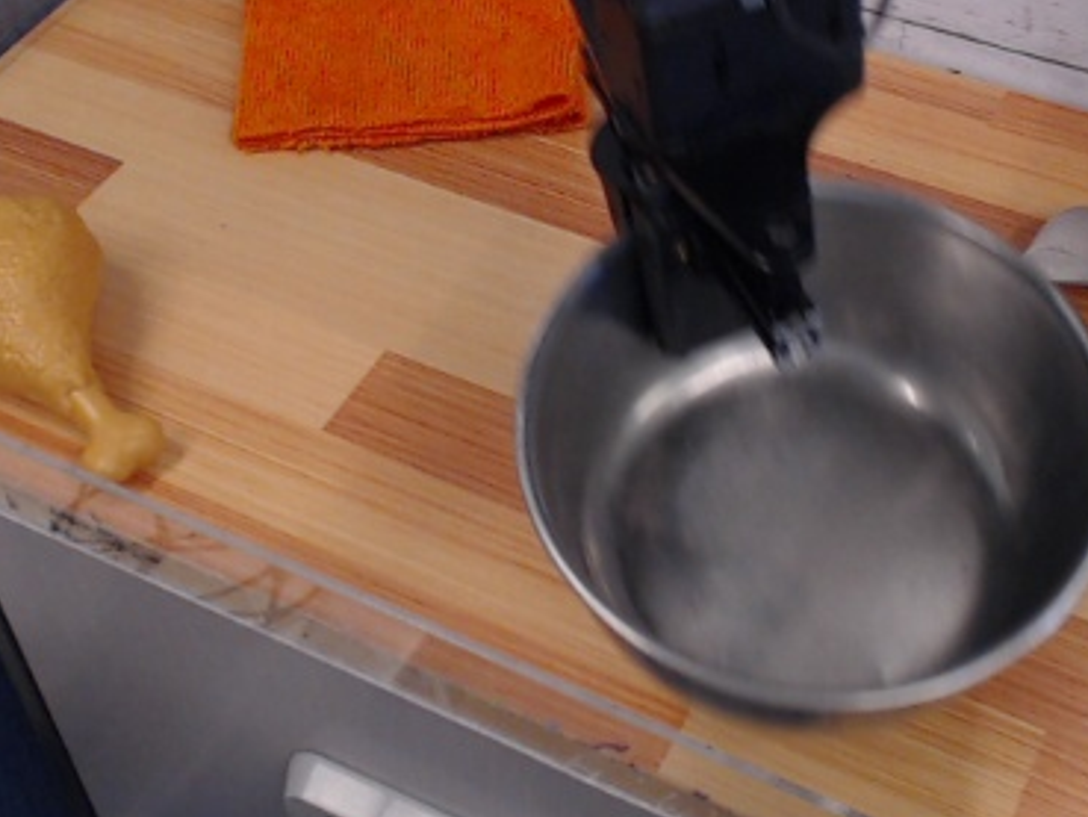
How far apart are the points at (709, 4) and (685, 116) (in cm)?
2.5
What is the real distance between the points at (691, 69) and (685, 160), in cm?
1.9
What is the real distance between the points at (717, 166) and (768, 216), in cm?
1.8
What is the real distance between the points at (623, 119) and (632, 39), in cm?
2.7
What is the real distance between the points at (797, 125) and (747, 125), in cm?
1.0
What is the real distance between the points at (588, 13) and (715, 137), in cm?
5.1
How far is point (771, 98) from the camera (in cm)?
35.6
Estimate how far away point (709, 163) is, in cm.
34.9
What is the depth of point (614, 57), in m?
0.357
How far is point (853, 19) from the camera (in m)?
0.351
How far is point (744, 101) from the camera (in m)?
0.354
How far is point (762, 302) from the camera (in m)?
0.348
